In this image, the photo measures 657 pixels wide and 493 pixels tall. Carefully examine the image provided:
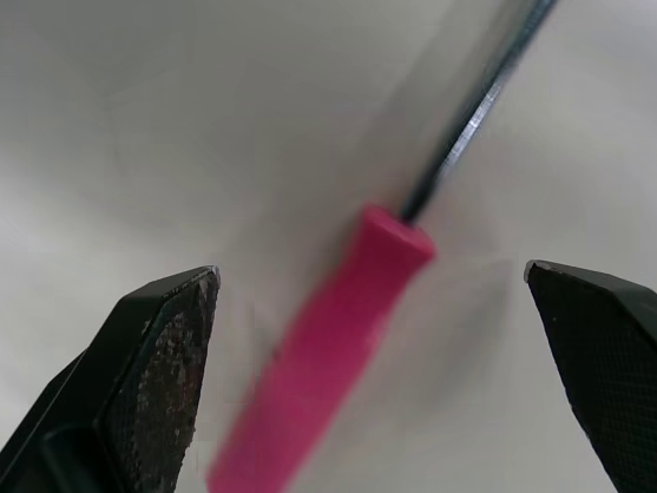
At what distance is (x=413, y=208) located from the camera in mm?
108

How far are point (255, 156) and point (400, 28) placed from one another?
0.044 meters

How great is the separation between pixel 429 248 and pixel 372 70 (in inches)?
1.66

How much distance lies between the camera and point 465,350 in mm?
117

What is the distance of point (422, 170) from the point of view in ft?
0.347

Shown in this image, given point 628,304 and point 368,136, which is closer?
point 628,304

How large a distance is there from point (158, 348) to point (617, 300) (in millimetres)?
70

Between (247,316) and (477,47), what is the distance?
87mm

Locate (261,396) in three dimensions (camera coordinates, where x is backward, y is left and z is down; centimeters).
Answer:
(-13.1, 1.9, 4.2)

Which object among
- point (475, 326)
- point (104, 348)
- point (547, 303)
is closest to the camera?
point (104, 348)

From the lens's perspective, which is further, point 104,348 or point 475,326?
point 475,326

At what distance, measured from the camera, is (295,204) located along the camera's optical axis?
11.4cm

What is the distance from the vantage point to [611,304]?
7.2 centimetres

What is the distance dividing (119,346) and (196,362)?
0.080 feet

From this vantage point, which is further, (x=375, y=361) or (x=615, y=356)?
(x=375, y=361)

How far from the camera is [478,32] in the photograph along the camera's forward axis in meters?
0.095

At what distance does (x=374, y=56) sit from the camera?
3.96 inches

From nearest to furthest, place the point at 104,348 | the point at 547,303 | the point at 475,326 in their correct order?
1. the point at 104,348
2. the point at 547,303
3. the point at 475,326

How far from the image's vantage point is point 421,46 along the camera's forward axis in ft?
0.323

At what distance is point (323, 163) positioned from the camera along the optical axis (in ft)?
0.360

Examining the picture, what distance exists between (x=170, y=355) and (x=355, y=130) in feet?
0.207

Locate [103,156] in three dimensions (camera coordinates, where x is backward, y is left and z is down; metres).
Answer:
(-0.118, 0.058, -0.023)

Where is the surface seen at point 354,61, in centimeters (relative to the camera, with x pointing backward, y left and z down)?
(-10.2, -0.6, -4.1)
